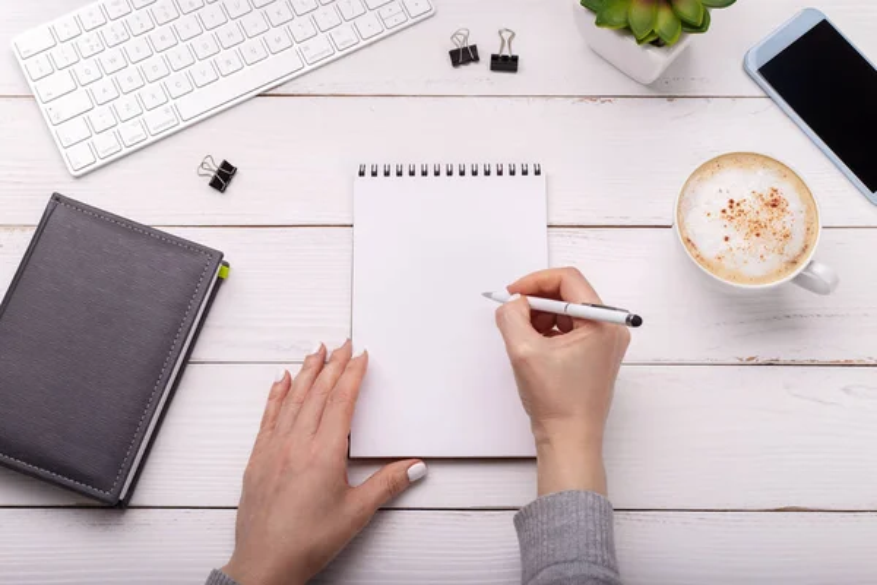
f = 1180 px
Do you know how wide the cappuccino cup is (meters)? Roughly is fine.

About 0.09 meters

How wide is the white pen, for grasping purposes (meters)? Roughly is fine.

About 0.01 meters

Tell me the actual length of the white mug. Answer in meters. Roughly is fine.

About 0.12 meters

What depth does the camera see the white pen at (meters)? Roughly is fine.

About 0.78 meters

